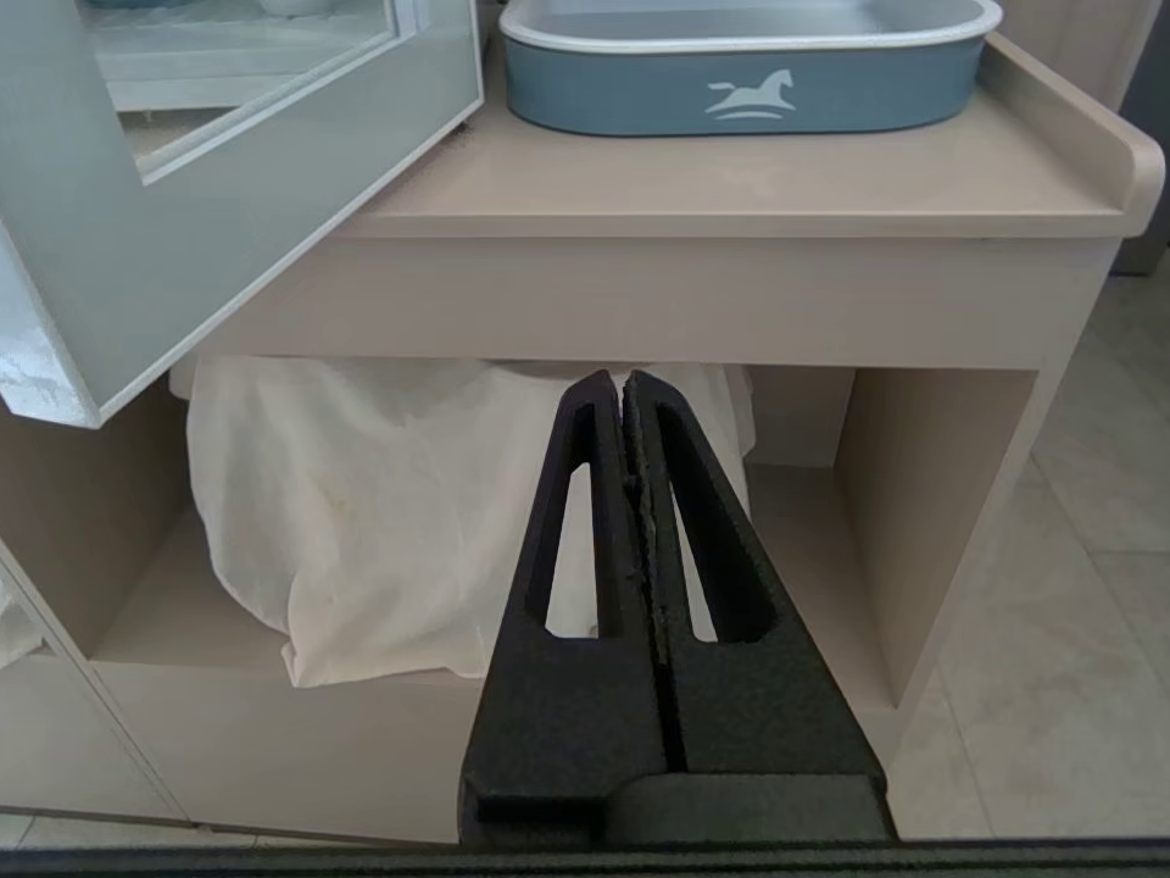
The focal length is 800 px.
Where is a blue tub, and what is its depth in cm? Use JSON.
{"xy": [630, 68], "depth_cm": 50.1}
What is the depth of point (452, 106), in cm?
51.3
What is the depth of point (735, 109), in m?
0.512
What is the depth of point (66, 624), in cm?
78.5
